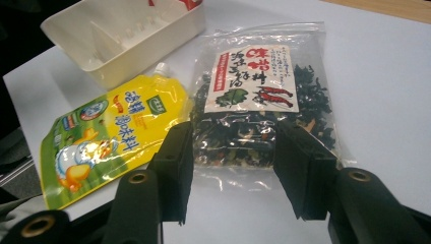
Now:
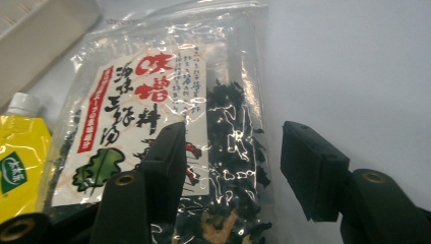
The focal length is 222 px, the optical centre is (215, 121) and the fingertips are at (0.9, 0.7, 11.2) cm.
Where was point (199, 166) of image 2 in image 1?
[291, 100]
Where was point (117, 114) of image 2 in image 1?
[238, 74]
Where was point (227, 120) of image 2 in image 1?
[305, 82]
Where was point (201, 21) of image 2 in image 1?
[285, 35]
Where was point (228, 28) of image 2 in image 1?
[302, 40]
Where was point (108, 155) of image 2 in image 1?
[237, 91]
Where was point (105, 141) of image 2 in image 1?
[233, 86]
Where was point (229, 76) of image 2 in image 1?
[304, 63]
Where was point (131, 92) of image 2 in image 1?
[245, 65]
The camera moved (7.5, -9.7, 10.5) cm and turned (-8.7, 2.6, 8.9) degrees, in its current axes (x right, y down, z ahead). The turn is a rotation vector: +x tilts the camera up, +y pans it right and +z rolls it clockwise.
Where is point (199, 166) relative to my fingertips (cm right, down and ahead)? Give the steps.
Match in image 1: (291, 100)
Lens distortion: small
Corrected for the turn = (291, 100) rotated by (8.7, -2.6, -8.9) degrees = (275, 55)
Disparity in y = 55 - 166 = -111 px
Pixels from centre = 55 - 121 = -66 px
Depth = (focal length * move down - pixels from centre * move ahead) / disparity = (222 * (-9.7) - (-66) * 10.5) / (-111) = (-2153.4 - (-693)) / (-111) = -1460.4 / (-111) = 13.2 cm
Right of the camera = (x - centre x) * depth / focal length = (199 - 215) * 13.2 / 222 = -1.0 cm
Down from the camera = (y - centre y) * depth / focal length = (166 - 121) * 13.2 / 222 = 2.7 cm
Offset = (right, down, depth) - fingertips = (-1.0, 2.7, 13.2) - (0.9, 0.7, 11.2) = (-1.9, 2.0, 2.0) cm
Between the fingers? no
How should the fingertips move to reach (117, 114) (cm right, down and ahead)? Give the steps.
Match in image 1: (238, 74)
Lens distortion: small
Corrected for the turn = (238, 74) rotated by (8.7, -2.6, -8.9) degrees = (218, 35)
Disparity in x = 218 - 117 = 101 px
Pixels from centre = 218 - 215 = 3 px
Depth = (focal length * move right - pixels from centre * move ahead) / disparity = (222 * 7.5 - 3 * 10.5) / 101 = (1665 - 31.5) / 101 = 1633.5 / 101 = 16.2 cm
Right of the camera = (x - centre x) * depth / focal length = (117 - 215) * 16.2 / 222 = -7.2 cm
Down from the camera = (y - centre y) * depth / focal length = (114 - 121) * 16.2 / 222 = -0.5 cm
Offset = (right, down, depth) - fingertips = (-7.2, -0.5, 16.2) - (0.9, 0.7, 11.2) = (-8.1, -1.2, 5.0) cm
Between the fingers? no
